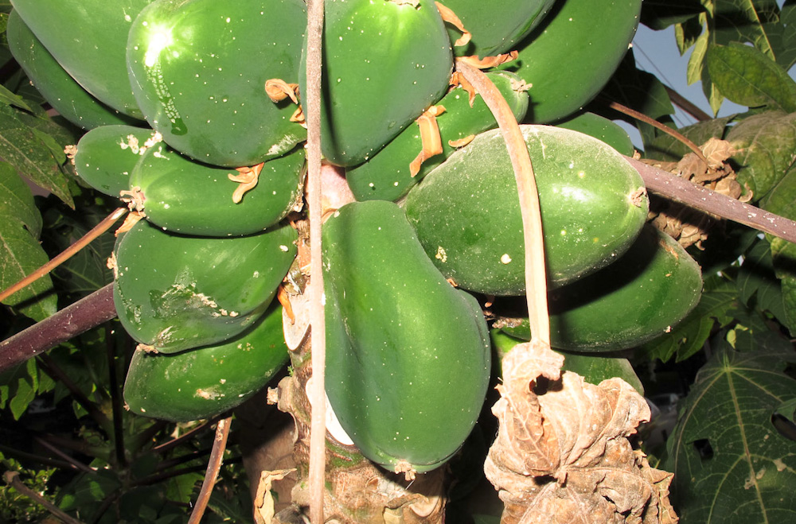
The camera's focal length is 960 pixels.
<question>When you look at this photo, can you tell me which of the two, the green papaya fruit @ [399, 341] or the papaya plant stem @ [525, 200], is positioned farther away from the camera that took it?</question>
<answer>The green papaya fruit</answer>
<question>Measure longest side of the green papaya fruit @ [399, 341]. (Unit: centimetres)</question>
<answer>20.3 centimetres</answer>
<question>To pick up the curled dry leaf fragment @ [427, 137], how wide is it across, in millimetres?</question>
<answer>17 millimetres</answer>
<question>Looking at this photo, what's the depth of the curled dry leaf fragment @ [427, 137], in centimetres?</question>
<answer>72.1 centimetres</answer>
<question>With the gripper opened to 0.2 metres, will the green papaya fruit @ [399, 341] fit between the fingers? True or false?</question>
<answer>True</answer>
